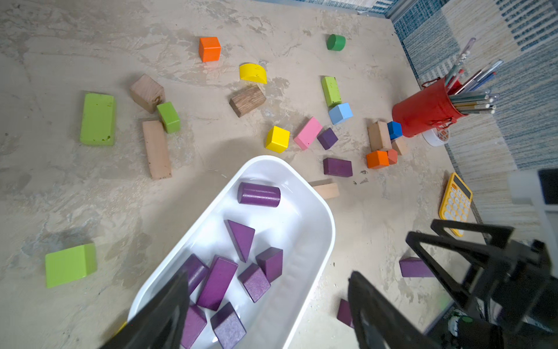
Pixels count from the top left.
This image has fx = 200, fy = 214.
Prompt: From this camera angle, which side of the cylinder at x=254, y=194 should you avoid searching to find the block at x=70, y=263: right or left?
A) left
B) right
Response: B

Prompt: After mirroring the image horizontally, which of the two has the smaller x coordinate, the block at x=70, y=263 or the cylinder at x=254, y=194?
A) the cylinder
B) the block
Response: A

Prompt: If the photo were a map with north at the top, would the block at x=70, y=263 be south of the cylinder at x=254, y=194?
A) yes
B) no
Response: A

